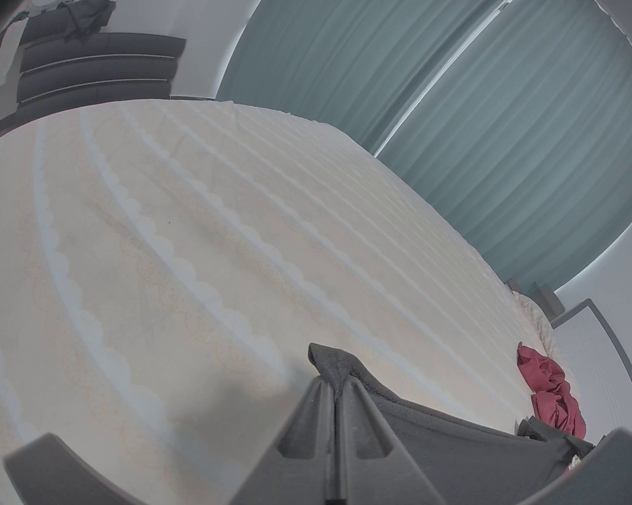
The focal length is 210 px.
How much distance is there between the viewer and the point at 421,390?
0.168 meters

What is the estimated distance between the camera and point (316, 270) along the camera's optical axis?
0.217 m

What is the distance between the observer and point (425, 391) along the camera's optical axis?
0.555 ft

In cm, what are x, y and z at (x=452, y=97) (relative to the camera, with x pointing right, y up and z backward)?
(79.6, 97.4, -92.6)

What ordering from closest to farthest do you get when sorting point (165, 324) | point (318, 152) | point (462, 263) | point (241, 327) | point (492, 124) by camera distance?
1. point (165, 324)
2. point (241, 327)
3. point (318, 152)
4. point (462, 263)
5. point (492, 124)

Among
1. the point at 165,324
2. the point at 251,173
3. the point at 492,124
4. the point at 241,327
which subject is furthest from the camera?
the point at 492,124

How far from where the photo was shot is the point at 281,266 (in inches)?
7.70

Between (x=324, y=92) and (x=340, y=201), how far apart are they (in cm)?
137.0

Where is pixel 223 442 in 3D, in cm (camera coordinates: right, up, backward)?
(-5.5, -10.3, -8.1)

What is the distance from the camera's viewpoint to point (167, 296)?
0.123 metres

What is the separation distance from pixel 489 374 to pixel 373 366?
285 millimetres

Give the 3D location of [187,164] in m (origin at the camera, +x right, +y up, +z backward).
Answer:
(-0.163, 0.113, -0.230)

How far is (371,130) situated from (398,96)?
11.53 inches

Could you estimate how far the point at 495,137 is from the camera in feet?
2.943

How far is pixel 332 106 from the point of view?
128.4 cm

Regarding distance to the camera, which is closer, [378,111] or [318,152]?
[318,152]

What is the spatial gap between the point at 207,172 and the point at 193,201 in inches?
2.57

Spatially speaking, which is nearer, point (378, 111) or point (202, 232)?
point (202, 232)

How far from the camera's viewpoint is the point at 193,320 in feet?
0.402

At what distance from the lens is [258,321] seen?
0.479 ft

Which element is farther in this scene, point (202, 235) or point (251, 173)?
point (251, 173)

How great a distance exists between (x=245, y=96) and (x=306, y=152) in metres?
1.652

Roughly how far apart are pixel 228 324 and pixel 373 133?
146.8 centimetres
